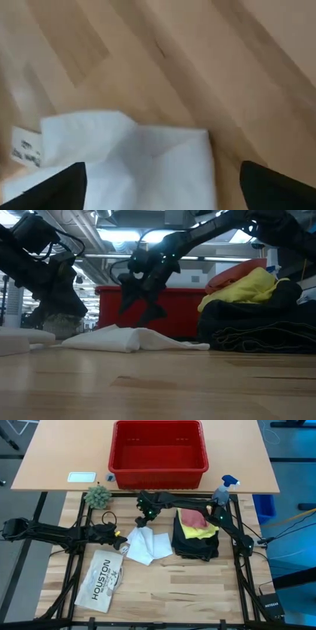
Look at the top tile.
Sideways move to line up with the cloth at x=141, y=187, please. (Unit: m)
0.014 meters to the left.

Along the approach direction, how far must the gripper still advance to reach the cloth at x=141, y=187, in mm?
About 49 millimeters.

